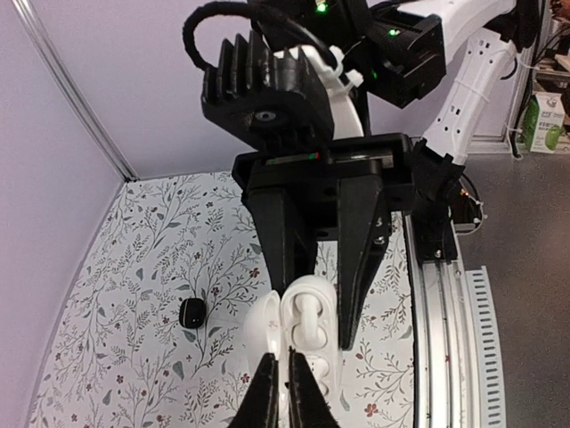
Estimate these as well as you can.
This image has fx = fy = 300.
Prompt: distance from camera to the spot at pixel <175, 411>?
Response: It's roughly 377mm from the lens.

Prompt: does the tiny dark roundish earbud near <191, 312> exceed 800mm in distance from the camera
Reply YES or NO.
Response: NO.

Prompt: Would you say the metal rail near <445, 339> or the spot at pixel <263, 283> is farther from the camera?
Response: The spot at pixel <263, 283>, it's more distant.

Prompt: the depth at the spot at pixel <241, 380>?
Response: Maybe 396mm.

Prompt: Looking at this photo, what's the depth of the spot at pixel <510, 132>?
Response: The spot at pixel <510, 132> sits about 537mm away.

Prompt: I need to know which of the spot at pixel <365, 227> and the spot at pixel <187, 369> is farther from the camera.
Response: My answer is the spot at pixel <187, 369>.

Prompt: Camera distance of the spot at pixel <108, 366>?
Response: The depth is 442mm.

